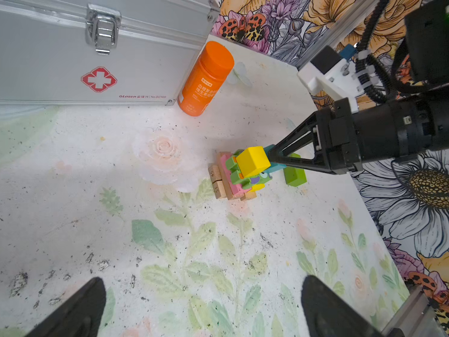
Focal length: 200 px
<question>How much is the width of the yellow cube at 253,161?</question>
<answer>Approximately 0.040 m.</answer>
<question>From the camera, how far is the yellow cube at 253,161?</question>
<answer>Approximately 0.271 m.</answer>
